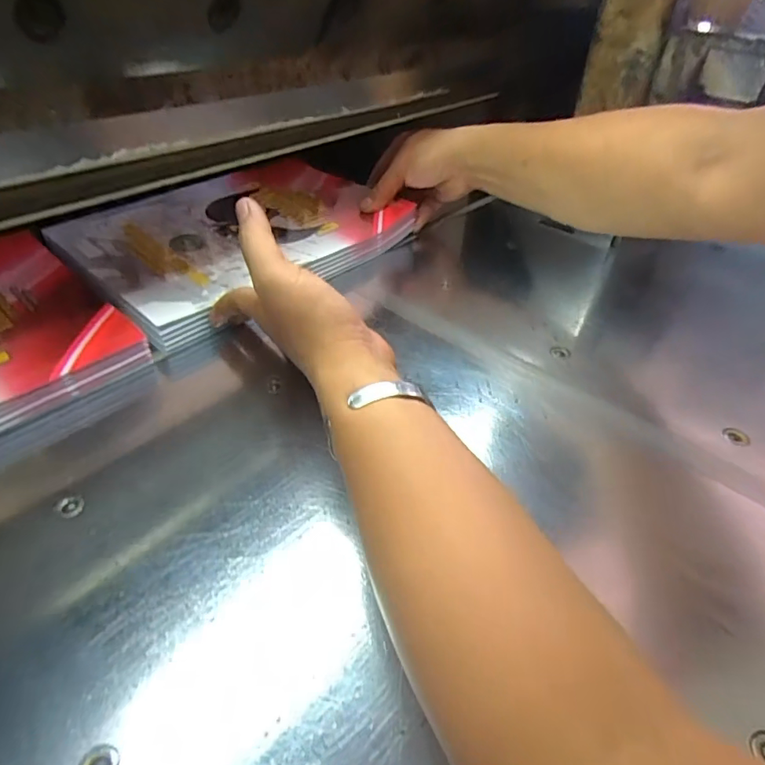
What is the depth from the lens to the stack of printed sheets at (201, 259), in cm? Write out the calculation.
Opposite edges: (99, 292), (410, 202)
Physical span across the view ≈ 33.1 cm
Apparent span = √((410 - 99)² + (292 - 202)²) = 324 px
Focal length ≈ 510 px
Depth = focal length × physical span / apparent span = 510 × 33.1 / 324 = 52.1 cm
